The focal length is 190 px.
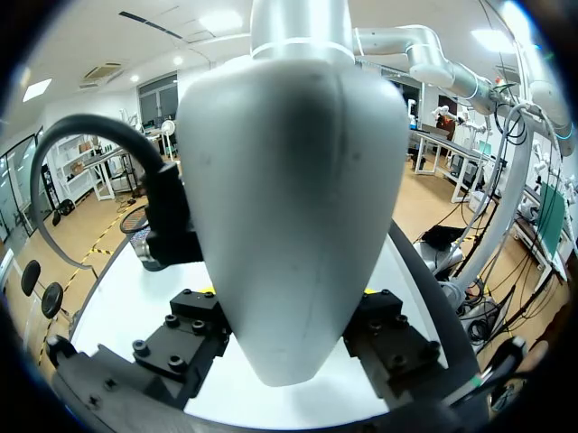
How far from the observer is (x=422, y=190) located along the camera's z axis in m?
2.28

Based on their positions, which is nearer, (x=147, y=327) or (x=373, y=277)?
(x=147, y=327)

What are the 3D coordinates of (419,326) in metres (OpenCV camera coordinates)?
(0.182, 0.161, 0.181)

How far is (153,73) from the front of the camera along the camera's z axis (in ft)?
10.56

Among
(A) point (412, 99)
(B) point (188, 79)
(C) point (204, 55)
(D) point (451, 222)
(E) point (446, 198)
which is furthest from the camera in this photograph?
(B) point (188, 79)

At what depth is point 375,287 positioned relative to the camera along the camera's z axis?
0.843 feet

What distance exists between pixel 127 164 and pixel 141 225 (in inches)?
109.44

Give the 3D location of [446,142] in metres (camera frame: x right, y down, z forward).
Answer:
(2.580, -1.097, 2.176)

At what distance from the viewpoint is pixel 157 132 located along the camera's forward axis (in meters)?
3.37

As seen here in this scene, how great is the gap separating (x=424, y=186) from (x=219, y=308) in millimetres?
3237

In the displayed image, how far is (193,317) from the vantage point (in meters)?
0.07

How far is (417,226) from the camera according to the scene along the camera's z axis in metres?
1.59

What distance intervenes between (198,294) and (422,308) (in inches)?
11.54

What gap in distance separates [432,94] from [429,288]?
632.2 cm

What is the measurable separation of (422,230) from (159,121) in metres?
5.73

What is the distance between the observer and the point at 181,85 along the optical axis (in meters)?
3.90

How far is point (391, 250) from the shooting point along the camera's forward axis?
0.32 m

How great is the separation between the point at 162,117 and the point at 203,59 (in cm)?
185.6

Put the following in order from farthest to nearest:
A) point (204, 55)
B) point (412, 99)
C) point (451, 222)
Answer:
point (412, 99), point (204, 55), point (451, 222)

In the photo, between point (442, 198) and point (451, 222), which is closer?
point (451, 222)

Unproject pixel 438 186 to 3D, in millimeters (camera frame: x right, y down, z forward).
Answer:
(2511, -400, 2462)

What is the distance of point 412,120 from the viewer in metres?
3.33

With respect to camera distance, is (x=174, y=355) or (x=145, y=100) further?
(x=145, y=100)
